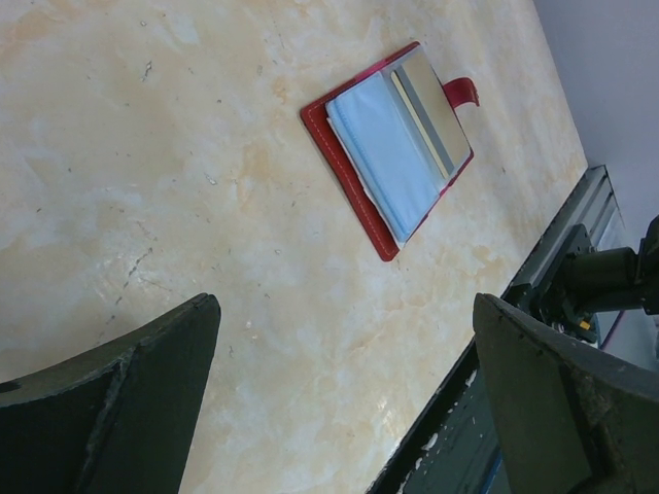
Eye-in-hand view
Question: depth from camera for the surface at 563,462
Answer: 8.6 centimeters

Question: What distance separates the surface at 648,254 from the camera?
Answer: 38.7 centimeters

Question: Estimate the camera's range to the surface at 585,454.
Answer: 7.8 centimeters

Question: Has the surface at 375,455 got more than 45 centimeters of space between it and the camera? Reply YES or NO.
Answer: NO

